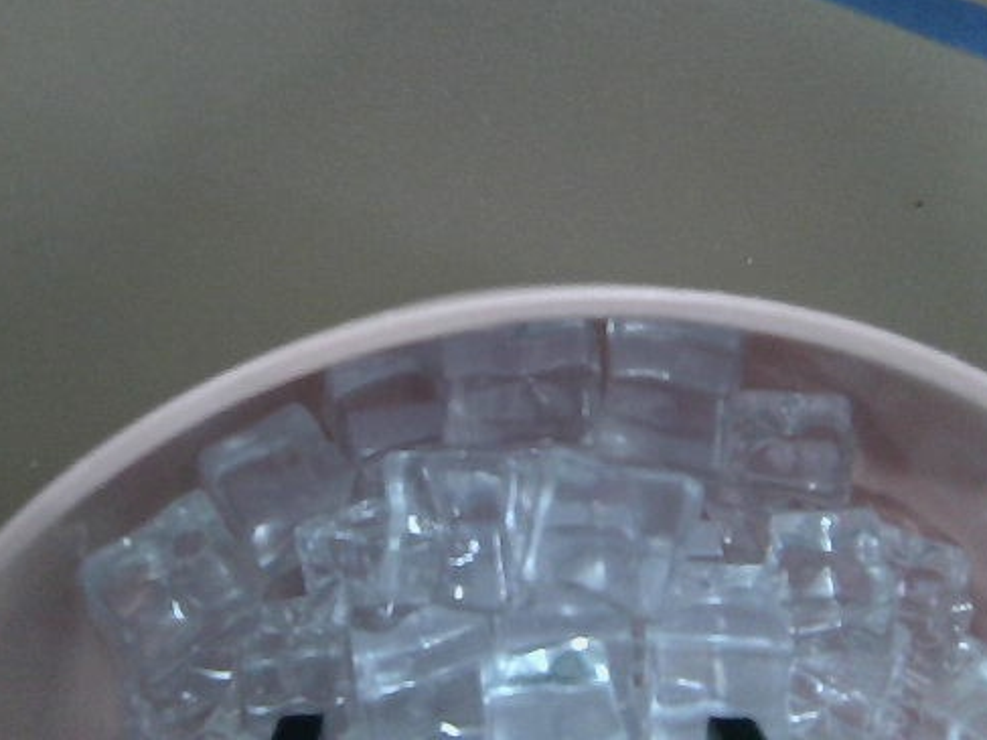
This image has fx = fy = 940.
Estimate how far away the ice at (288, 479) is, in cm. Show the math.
Actual size ≈ 2.4 cm
Edges: (230, 522), (335, 446)
Size in the image = sqrt((335 - 230)^2 + (522 - 446)^2) = 130 px
Distance = focal length * actual size / size in the image = 940 * 2.4 / 130 = 17.4 cm
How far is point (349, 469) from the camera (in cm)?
15.9
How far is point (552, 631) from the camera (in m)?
0.152
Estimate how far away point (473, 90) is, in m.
0.200
